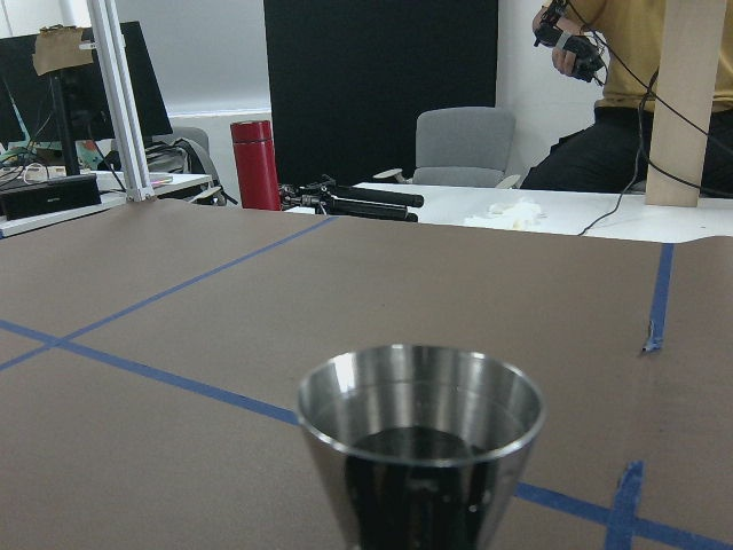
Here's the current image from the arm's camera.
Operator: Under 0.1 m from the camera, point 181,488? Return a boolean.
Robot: False
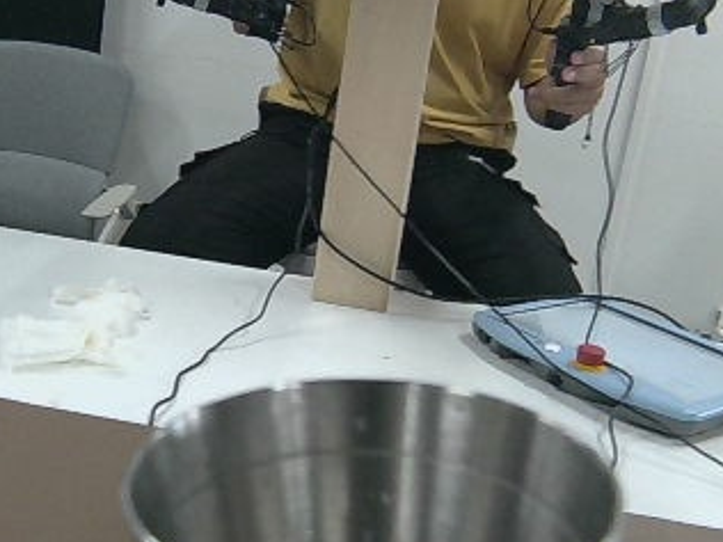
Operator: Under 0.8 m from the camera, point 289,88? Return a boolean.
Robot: False
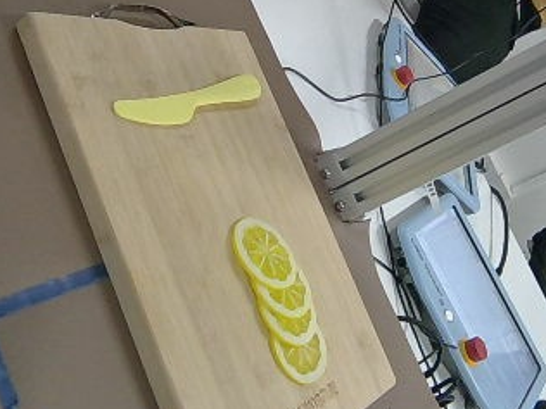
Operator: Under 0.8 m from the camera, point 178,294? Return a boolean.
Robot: True
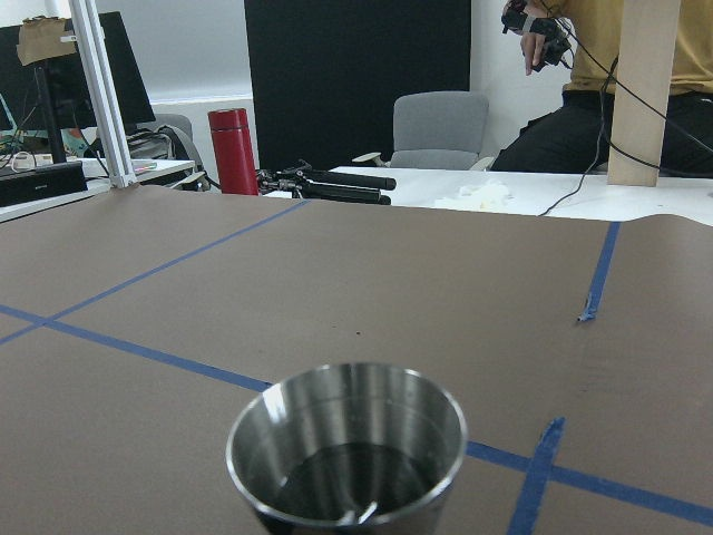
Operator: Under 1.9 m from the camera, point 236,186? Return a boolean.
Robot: True
